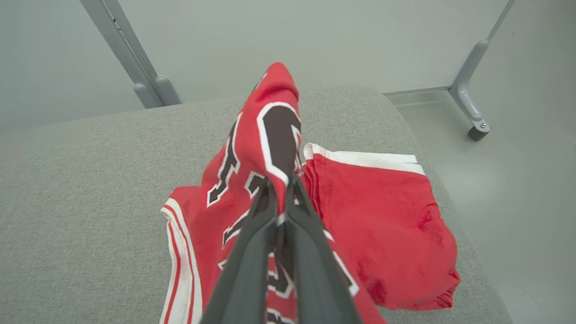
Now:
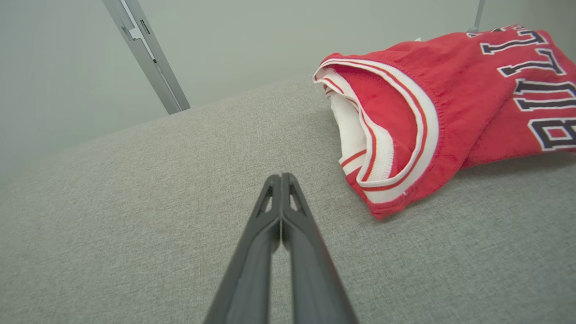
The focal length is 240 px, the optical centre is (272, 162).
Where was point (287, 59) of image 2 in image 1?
[269, 43]
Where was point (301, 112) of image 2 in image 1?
hidden
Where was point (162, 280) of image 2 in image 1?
out of view
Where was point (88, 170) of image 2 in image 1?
[24, 199]
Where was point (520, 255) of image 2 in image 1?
out of view
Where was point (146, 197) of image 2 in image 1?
[76, 265]
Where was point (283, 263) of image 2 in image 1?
out of view
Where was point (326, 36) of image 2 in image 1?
[317, 26]
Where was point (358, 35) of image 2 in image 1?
[353, 31]
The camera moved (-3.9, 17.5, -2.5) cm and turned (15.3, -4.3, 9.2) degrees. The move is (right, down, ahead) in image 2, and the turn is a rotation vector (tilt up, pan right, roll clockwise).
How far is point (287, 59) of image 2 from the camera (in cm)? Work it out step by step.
Same point in image 1: (269, 43)
Lens distortion: small
Without the rotation = (269, 43) rotated by (-15.3, 4.3, -9.2) degrees = (274, 115)
Shift in y = 115 − 59 = 56 px
Pixels from centre = 115 − 162 = -47 px
Depth = (focal length × move down − pixels from centre × move ahead) ÷ shift = (240 × 17.5 − (-47) × (-2.5)) ÷ 56 = (4200 − 117.5) ÷ 56 = 4082.5 ÷ 56 = 72.9 cm
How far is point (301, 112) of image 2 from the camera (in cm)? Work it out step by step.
Same point in image 1: hidden, so can't triangulate
Depth by eye ≈ 31.7 cm
